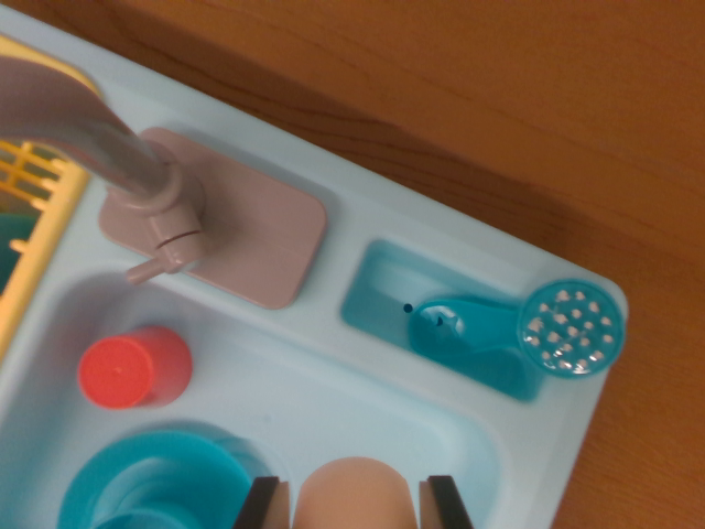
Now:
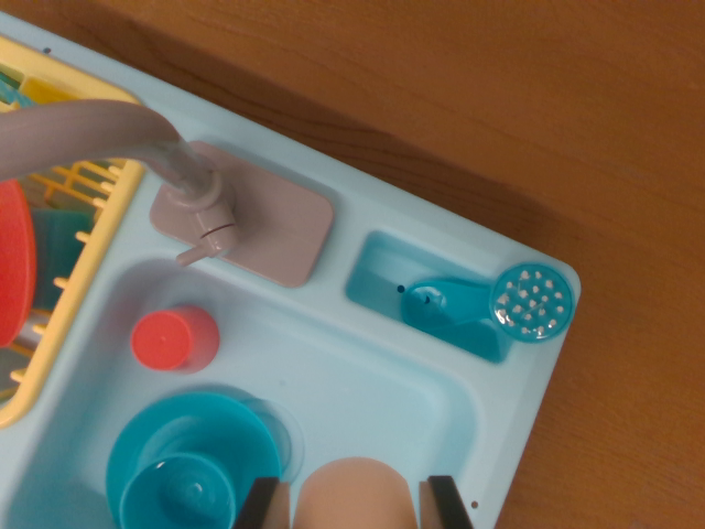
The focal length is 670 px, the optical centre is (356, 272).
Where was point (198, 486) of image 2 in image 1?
out of view
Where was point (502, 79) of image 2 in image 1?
[526, 63]
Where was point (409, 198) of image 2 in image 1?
[419, 200]
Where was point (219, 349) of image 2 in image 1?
[192, 378]
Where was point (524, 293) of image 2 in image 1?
[562, 318]
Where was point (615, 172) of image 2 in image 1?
[656, 171]
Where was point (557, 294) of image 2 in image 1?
[604, 320]
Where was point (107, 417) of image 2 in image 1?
[57, 459]
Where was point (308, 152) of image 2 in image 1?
[297, 143]
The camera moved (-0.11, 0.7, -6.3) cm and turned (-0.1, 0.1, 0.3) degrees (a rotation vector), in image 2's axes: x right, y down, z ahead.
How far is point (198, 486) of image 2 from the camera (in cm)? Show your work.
Same point in image 1: out of view, so can't triangulate
Depth ≈ 38.5 cm
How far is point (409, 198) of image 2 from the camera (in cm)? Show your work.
Same point in image 1: (419, 200)
Lens distortion: small
With the camera's turn undone = (419, 200) rotated by (0.1, -0.1, -0.3) degrees = (417, 199)
Disparity in x = 417 - 409 = 8 px, too small to triangulate
Depth ≈ 35.6 cm
